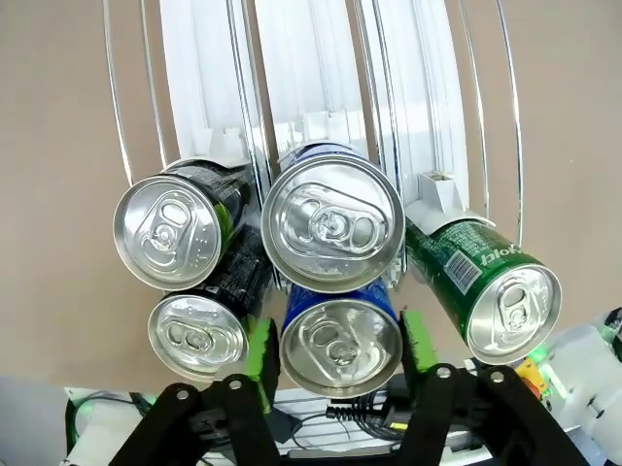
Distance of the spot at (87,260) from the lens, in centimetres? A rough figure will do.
29 centimetres.
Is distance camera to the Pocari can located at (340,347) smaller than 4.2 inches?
No.
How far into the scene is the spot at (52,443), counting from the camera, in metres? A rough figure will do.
1.73 metres.
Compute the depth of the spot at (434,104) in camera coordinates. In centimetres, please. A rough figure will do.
24 centimetres.
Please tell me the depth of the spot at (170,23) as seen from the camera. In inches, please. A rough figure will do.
9 inches.
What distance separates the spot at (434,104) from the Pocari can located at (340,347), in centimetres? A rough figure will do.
19 centimetres.
